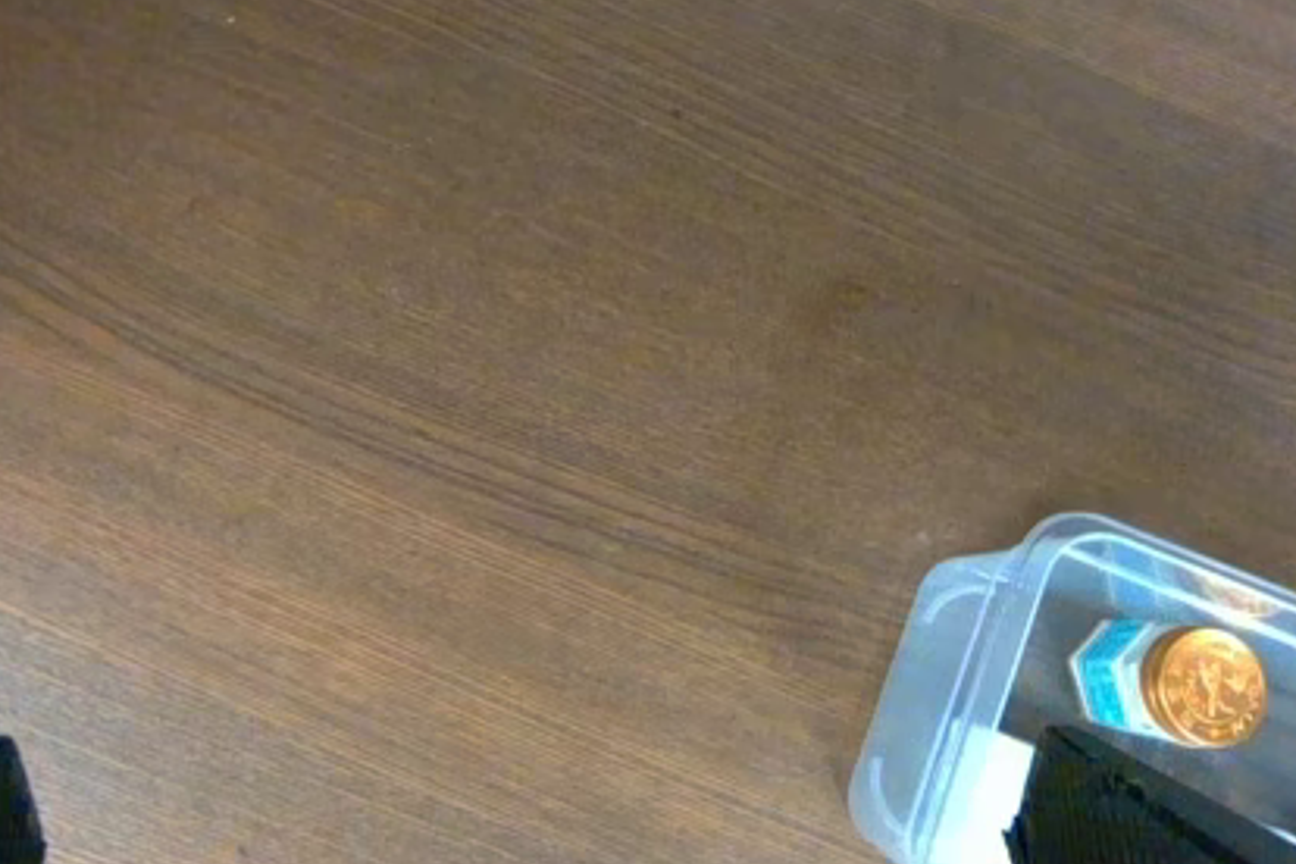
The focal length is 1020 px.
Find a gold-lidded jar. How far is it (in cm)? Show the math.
Position in the image: (1200, 671)
Edge pixels: (1141, 687), (1266, 687)
Size in the image = 1266 - 1141 = 125 px
Actual size ≈ 4.2 cm
Distance from the camera = focal length * actual size / size in the image = 1020 * 4.2 / 125 = 34.3 cm
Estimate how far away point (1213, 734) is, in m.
0.339
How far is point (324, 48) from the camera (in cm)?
41.9
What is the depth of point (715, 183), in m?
0.418
